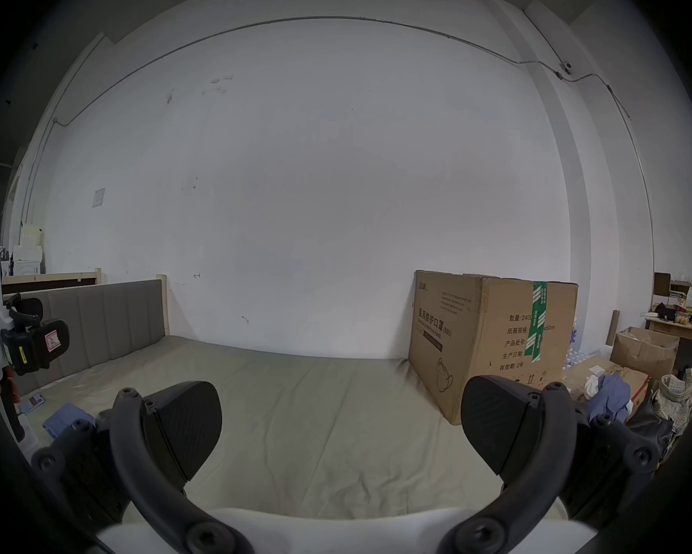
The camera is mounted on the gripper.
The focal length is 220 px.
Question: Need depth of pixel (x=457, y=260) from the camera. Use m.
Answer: 1.162 m.

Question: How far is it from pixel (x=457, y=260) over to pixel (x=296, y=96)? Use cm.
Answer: 141.6 cm.

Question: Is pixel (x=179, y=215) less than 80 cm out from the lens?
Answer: No.

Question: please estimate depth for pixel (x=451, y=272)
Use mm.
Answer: 1165 mm.

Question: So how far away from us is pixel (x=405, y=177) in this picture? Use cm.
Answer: 112.8 cm.

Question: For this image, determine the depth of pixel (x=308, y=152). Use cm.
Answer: 110.9 cm.

